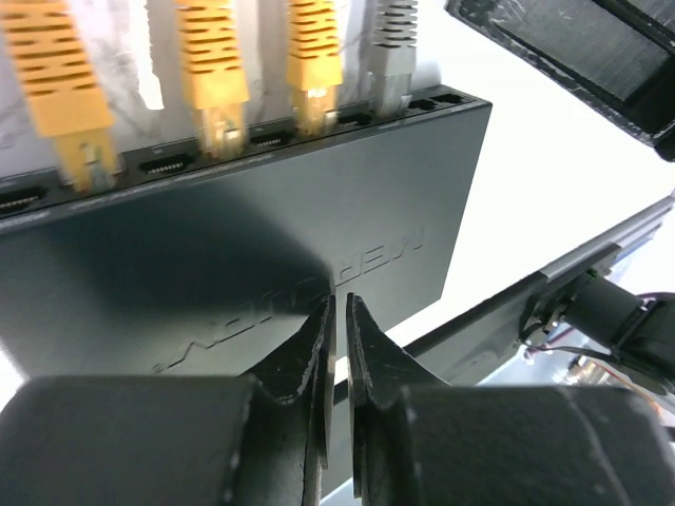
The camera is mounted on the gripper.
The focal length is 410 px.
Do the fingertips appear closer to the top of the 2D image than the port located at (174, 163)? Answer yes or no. No.
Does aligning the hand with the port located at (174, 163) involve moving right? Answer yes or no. No.
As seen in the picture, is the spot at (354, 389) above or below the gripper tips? In the picture, the spot at (354, 389) is below the gripper tips.
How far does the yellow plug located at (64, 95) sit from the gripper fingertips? I'd put it at 4.0in.
